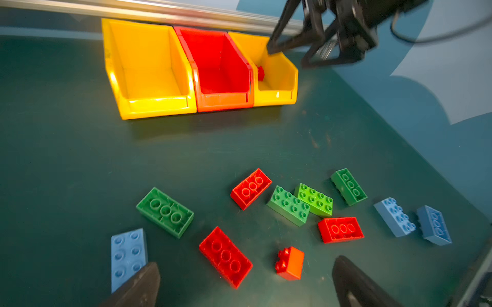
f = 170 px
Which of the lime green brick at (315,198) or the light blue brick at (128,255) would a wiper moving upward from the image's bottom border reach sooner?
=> the light blue brick
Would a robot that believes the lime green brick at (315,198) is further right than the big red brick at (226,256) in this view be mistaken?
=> no
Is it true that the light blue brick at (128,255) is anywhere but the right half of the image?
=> yes
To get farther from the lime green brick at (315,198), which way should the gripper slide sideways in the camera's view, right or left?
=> left
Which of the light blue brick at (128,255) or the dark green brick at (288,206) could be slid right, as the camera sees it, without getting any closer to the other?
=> the dark green brick
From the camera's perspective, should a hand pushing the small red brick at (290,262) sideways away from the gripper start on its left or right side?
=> left
